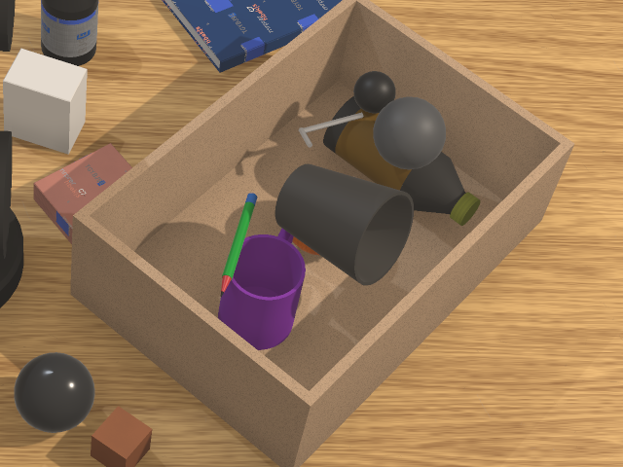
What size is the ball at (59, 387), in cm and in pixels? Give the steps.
Actual size ≈ 6.5 cm
Edge pixels: (26, 421), (83, 363)
Size in the image = √((83 − 26)² + (421 − 363)²) = 81 px
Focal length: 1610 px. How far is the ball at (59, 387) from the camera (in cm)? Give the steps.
Depth = focal length × actual size / size in the image = 1610 × 6.5 / 81 = 129.2 cm
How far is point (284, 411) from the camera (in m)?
1.299
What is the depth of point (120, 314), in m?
1.394
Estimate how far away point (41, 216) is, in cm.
148.1
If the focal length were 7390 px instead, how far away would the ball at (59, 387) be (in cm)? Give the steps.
Depth = focal length × actual size / size in the image = 7390 × 6.5 / 81 = 593.0 cm
